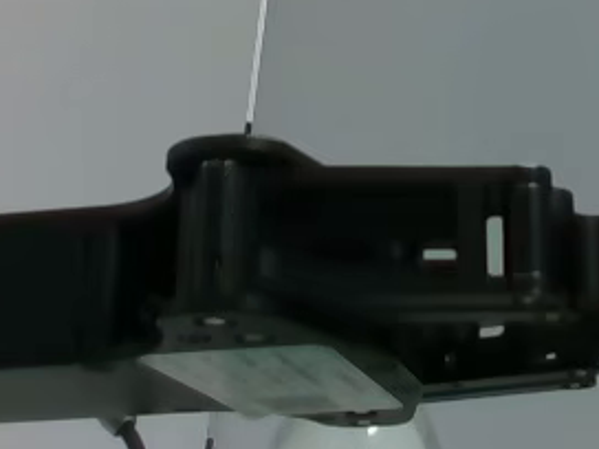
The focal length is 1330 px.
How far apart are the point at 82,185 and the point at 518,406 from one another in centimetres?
30.7

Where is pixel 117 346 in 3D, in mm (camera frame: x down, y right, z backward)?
(16, -24, -182)

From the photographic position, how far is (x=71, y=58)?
0.811 m

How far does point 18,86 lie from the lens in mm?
794

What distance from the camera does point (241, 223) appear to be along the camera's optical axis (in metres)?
0.168

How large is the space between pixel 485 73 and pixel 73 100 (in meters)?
0.253

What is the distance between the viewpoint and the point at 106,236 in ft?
0.607

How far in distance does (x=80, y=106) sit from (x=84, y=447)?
0.209m

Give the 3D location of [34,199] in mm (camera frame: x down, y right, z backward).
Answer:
(-15, -155, -807)

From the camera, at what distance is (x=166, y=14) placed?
2.765 ft

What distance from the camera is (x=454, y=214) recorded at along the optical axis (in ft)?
0.561

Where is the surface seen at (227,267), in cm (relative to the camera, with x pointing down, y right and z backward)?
(0.5, -0.9, -16.6)

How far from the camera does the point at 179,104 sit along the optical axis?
854 mm

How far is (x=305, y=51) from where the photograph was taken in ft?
2.773

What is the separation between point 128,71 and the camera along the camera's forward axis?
2.730ft
